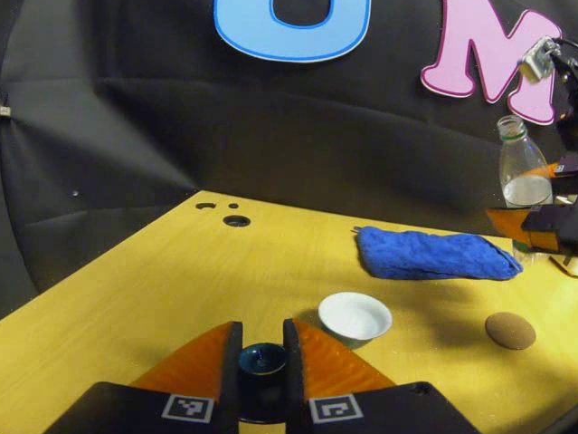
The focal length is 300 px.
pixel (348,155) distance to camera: 0.56m.
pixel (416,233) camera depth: 0.55m.
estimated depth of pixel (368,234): 0.54m.
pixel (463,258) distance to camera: 0.48m.
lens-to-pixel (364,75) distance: 0.46m.
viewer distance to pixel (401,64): 0.43m.
